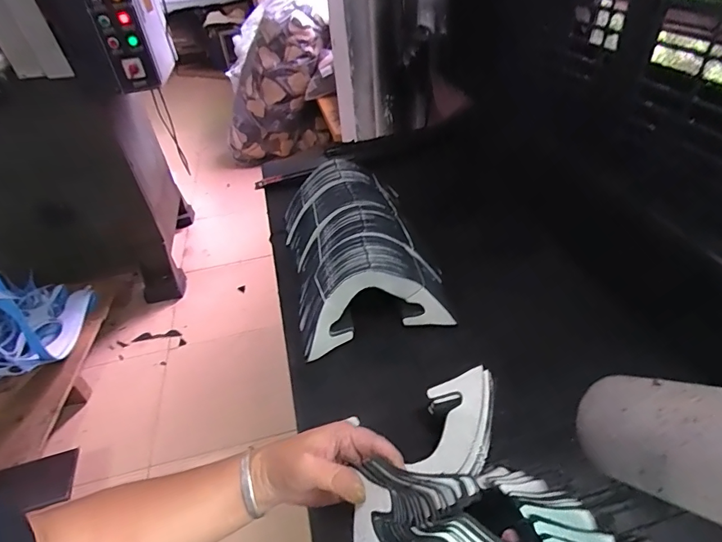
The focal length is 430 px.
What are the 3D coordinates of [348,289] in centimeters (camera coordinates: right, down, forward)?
(-2.0, 3.0, 67.7)

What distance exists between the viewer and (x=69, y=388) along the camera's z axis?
5.121 feet

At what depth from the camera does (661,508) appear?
0.475 meters

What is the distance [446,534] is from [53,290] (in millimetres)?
2015

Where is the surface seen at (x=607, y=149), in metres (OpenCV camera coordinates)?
(0.405, -0.199, 0.707)

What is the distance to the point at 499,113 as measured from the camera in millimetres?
1301

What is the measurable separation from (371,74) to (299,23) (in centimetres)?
121.1

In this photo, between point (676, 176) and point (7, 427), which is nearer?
point (676, 176)

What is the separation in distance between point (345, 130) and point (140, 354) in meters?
1.461

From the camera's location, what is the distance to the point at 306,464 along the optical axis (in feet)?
1.181

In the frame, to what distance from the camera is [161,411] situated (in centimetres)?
179.8

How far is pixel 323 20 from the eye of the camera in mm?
2437

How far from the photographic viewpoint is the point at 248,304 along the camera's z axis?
1.961 meters

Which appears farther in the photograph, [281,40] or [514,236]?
[281,40]

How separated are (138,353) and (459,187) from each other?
143.6cm

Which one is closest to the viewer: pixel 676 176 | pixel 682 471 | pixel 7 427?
pixel 682 471

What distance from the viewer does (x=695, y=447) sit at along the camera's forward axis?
19.8cm

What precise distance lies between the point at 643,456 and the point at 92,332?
77.45 inches

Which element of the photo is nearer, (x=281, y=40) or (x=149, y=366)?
(x=149, y=366)

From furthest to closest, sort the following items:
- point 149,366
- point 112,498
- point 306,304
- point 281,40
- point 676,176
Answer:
point 281,40 > point 149,366 > point 306,304 > point 676,176 > point 112,498

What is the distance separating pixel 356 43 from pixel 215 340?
49.71 inches

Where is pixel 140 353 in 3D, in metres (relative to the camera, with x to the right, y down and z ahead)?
(-0.911, 0.341, 1.780)

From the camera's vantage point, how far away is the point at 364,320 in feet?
2.331
